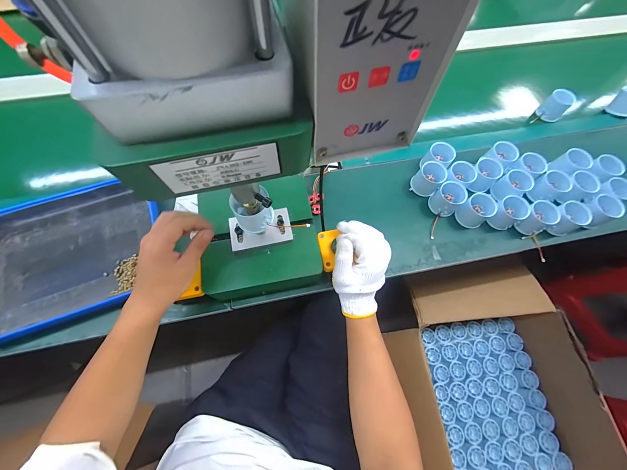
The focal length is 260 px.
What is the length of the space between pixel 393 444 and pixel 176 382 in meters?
1.013

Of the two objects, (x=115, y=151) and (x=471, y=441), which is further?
(x=471, y=441)

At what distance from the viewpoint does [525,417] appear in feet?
2.760

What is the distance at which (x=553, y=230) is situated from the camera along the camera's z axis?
0.536 m

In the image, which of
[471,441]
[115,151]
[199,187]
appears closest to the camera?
[115,151]

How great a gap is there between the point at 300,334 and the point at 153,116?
19.70 inches

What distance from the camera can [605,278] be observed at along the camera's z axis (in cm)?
109.7

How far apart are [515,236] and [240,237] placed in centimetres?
54.0

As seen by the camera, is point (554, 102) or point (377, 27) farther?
point (554, 102)

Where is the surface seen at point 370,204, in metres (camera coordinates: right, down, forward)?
(0.130, -0.069, 0.602)

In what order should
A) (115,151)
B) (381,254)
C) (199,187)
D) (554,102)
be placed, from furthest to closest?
1. (554,102)
2. (381,254)
3. (199,187)
4. (115,151)

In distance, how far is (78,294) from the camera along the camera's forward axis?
1.503 ft

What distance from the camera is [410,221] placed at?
0.560 metres

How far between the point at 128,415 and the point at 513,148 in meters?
0.834

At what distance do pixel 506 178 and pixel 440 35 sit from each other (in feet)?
1.698

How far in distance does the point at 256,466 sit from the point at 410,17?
553 millimetres

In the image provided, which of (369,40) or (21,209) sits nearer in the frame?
(369,40)

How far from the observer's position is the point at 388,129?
0.657ft

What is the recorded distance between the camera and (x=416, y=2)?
0.124 metres

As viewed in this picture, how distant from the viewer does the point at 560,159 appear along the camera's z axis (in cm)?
57.4

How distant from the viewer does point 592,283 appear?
3.737ft

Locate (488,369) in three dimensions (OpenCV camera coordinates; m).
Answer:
(0.588, 0.453, 0.885)

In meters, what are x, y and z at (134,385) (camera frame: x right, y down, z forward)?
(-0.253, 0.214, 0.373)
